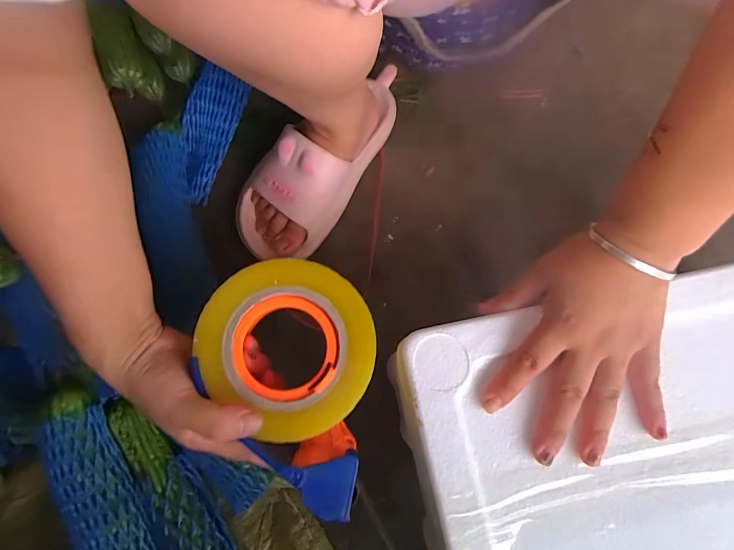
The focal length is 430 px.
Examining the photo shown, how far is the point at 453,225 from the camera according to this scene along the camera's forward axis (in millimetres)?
520

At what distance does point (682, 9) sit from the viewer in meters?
0.60

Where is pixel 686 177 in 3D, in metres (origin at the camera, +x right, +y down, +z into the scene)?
(0.181, -0.055, 0.243)

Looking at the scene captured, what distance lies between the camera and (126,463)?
40.9 cm

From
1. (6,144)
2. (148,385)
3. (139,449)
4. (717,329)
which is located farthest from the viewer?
(139,449)

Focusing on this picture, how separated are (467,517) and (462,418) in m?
0.06

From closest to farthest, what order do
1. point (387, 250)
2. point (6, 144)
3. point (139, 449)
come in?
point (6, 144) → point (139, 449) → point (387, 250)

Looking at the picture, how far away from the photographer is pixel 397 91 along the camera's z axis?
0.56 meters

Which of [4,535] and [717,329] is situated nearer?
[717,329]

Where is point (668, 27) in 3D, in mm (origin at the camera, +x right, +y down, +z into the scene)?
(425, -349, 604)

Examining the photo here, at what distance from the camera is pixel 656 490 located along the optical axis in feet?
0.95

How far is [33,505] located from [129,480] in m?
0.12

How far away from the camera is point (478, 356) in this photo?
0.31 meters

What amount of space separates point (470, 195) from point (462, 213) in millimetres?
26

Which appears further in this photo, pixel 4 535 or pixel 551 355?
pixel 4 535

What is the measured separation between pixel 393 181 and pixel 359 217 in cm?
6.6

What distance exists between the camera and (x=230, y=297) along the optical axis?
0.31m

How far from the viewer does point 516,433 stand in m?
0.30

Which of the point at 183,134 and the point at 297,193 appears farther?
the point at 183,134

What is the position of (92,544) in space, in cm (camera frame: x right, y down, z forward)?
(-23.7, 23.3, 37.0)

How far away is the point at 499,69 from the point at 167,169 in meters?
0.43

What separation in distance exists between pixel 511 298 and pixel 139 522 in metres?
0.39

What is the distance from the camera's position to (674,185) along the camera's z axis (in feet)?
0.81
